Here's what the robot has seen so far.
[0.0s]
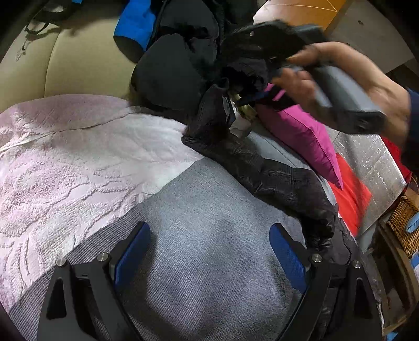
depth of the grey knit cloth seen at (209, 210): 0.165 metres
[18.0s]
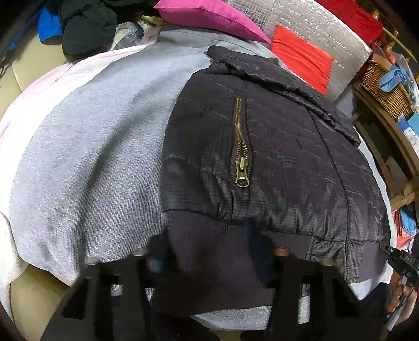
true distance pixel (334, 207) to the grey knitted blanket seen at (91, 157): 0.236 metres
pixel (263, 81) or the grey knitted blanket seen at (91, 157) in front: the grey knitted blanket seen at (91, 157)
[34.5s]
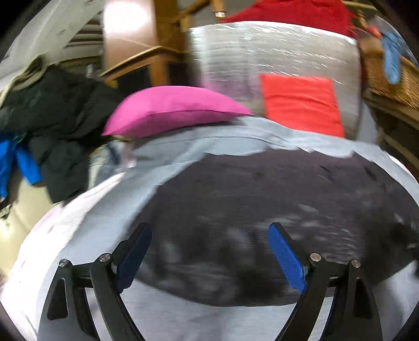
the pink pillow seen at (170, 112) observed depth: 0.370 metres
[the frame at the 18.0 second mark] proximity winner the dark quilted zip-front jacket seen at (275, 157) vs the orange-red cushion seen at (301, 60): the dark quilted zip-front jacket
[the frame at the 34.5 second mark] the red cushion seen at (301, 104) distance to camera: 0.496 metres
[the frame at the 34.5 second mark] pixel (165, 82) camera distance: 0.664 metres
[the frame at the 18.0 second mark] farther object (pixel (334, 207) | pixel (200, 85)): pixel (200, 85)
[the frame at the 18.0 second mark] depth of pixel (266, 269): 0.071 metres
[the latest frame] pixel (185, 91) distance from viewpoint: 0.379 metres
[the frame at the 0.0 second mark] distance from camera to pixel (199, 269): 0.113 metres
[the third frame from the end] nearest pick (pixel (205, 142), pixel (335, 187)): pixel (205, 142)
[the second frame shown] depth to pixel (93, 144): 0.123 metres
